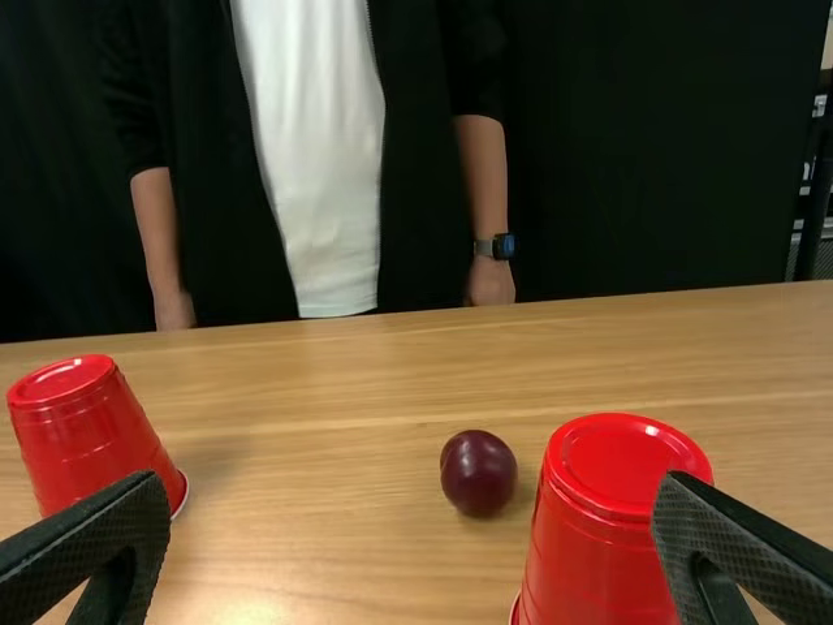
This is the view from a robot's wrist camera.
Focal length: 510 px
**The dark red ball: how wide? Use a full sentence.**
From the image, the width of the dark red ball is estimated at 4.9 cm.

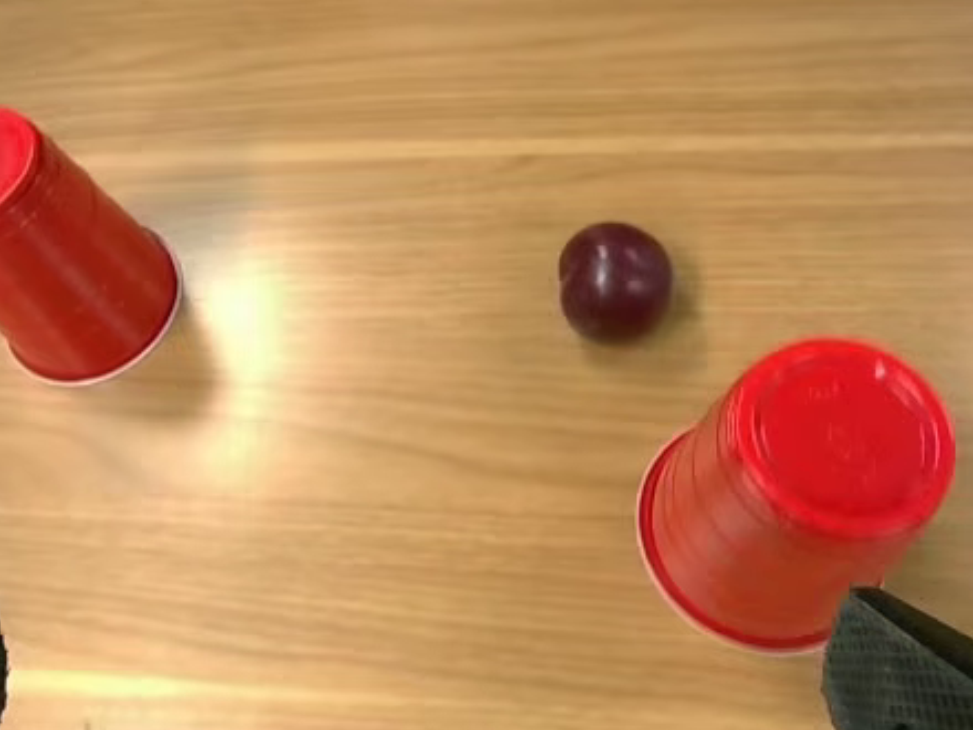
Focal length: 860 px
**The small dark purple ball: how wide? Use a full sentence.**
From the image, the width of the small dark purple ball is estimated at 4.9 cm.

